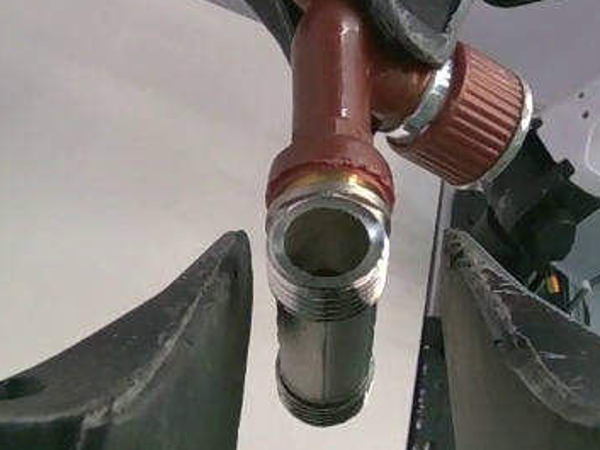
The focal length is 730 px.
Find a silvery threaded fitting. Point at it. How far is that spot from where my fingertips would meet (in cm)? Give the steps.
Where the fingertips would meet: pixel (346, 249), depth ~ 14.9 cm
Silvery threaded fitting: pixel (327, 219), depth ~ 13.6 cm
Ahead = object depth - fingertip depth = 13.6 - 14.9 = -1.3 cm
Right of the fingertips ~ -0.3 cm
Down from the fingertips ~ -0.7 cm
Straight-line distance = sqrt(ahead**2 + right**2 + down**2) = sqrt((-1.3)**2 + (-0.3)**2 + (-0.7)**2) = 1.5 cm
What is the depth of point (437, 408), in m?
0.530
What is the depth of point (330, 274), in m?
0.132
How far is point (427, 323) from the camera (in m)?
0.588
